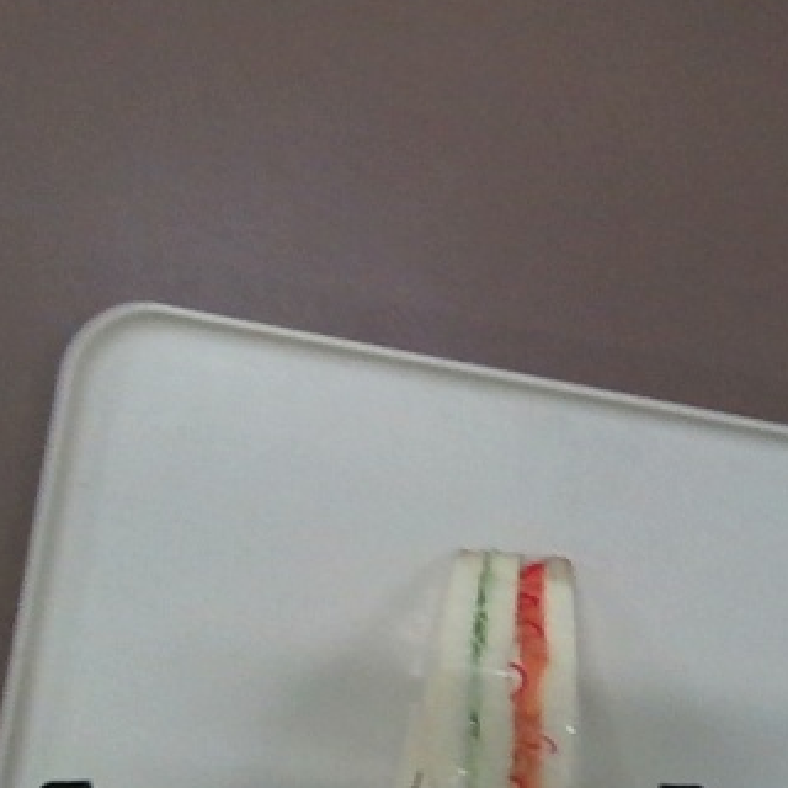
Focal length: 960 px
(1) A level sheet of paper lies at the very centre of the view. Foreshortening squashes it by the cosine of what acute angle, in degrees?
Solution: 5 deg
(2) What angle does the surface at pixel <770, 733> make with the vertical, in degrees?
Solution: 90 deg
